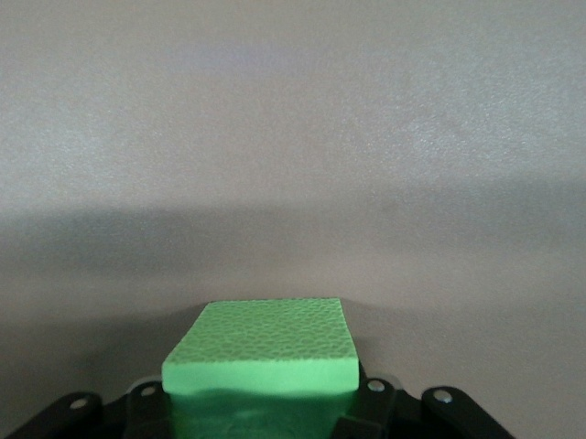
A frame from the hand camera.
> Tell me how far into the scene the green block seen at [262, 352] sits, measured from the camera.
About 109 mm.
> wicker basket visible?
No.
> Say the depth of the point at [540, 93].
Estimated at 149 mm.
